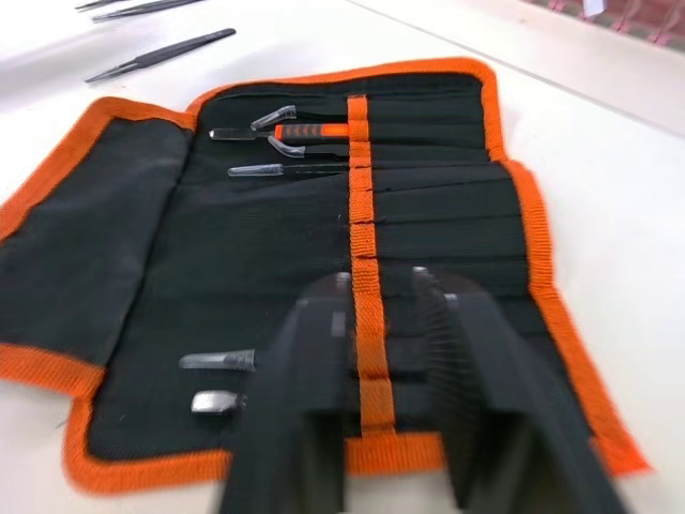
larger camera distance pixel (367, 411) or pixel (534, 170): Pixel (534, 170).
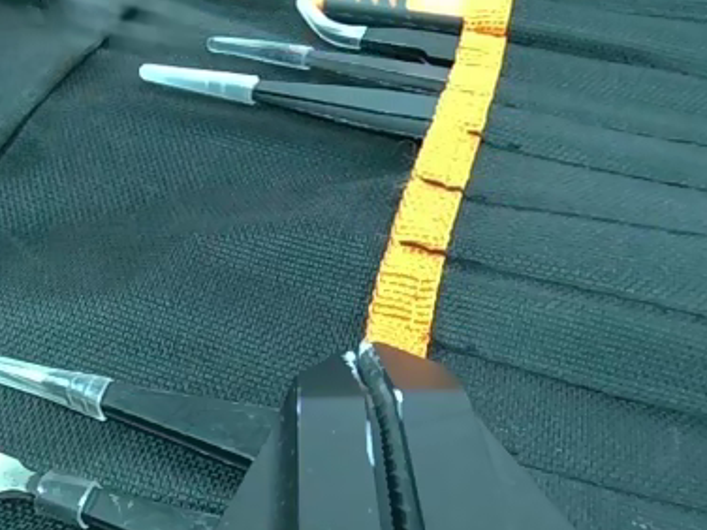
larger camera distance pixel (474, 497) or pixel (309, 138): Pixel (309, 138).
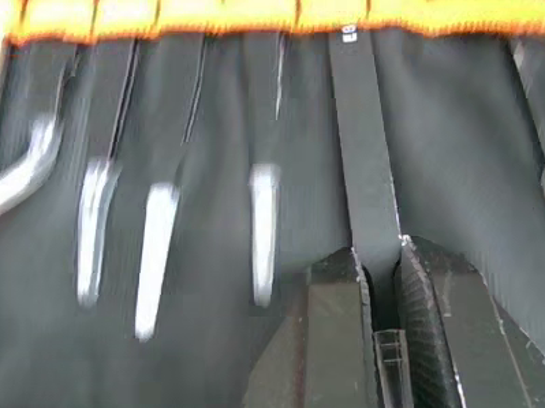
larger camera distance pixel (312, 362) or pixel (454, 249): Pixel (454, 249).
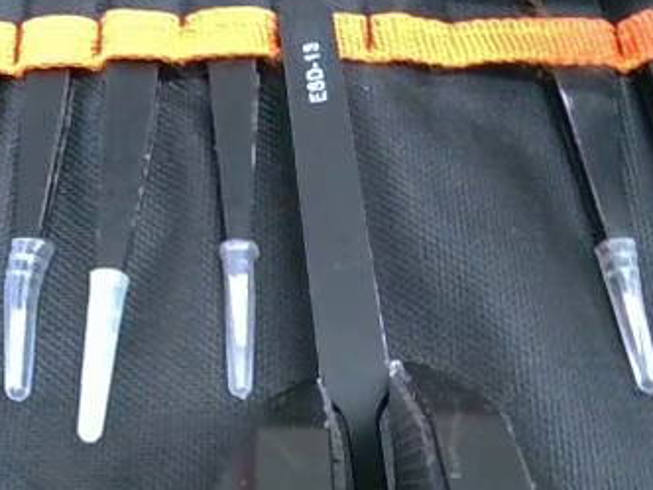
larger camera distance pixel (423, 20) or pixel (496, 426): Pixel (423, 20).
